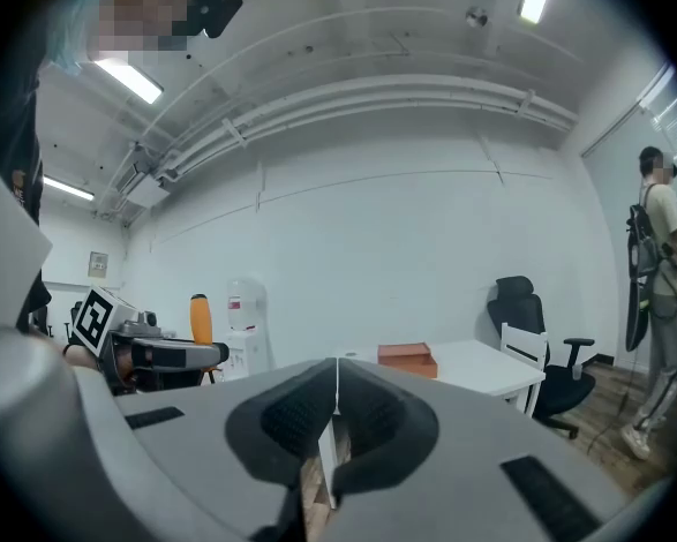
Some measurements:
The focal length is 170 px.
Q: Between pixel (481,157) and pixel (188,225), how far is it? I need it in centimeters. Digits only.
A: 364
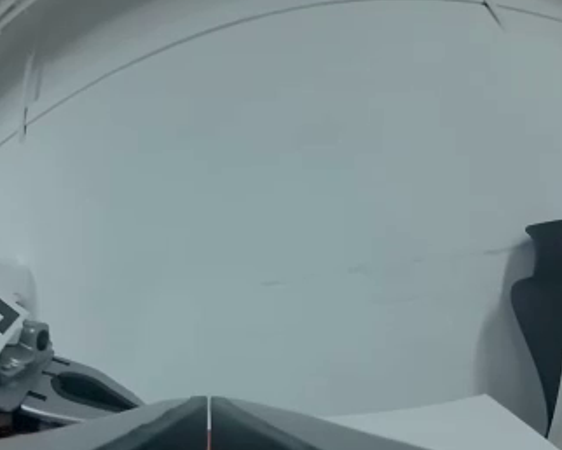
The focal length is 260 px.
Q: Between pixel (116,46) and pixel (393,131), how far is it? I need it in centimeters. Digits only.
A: 134
